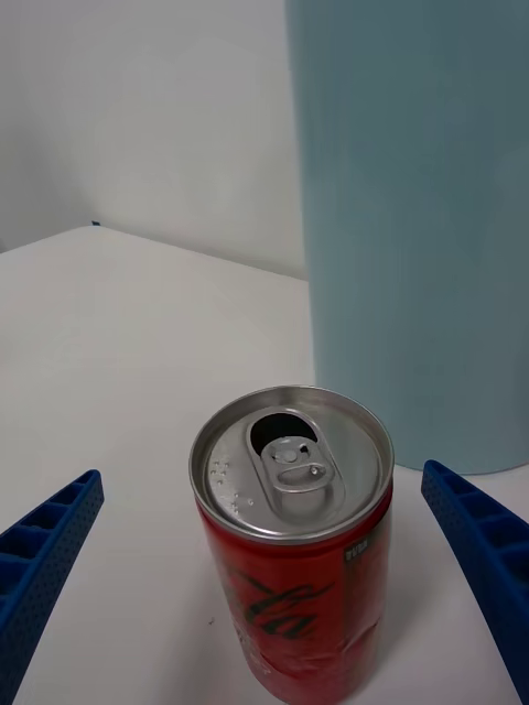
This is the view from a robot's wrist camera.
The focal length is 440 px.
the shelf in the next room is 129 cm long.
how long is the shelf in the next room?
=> the shelf in the next room is 129 cm long.
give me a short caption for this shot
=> opened red can between blue gripper fingers
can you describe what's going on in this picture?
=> a red drink can with its top opened stands on a white surface, between two blue gripper fingers. behind it on the right is a big pale blue rounded object, and there's a plain white wall in the background.
Depth of the light blue bin near (418, 220) from the viewer, in inches?
=> 6.1 inches
I'd like the distance from the camera to pixel (61, 179). (Unit: inches)
=> 28.4 inches
